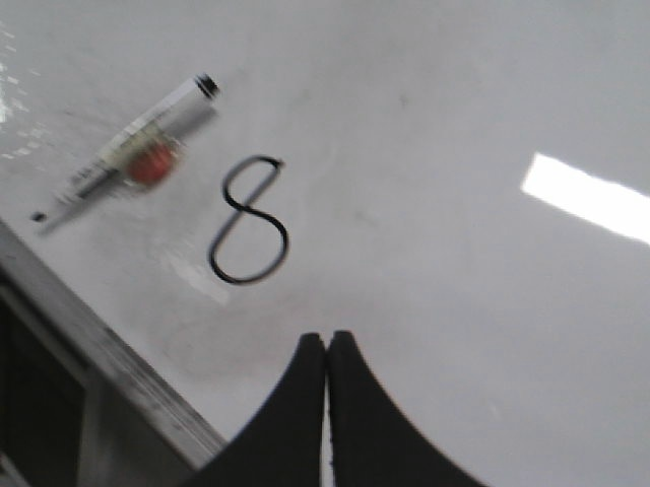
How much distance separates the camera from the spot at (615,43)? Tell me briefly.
About 10.6 in.

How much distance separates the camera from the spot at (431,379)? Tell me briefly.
About 9.4 in.

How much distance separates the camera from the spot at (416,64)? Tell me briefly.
About 11.8 in.

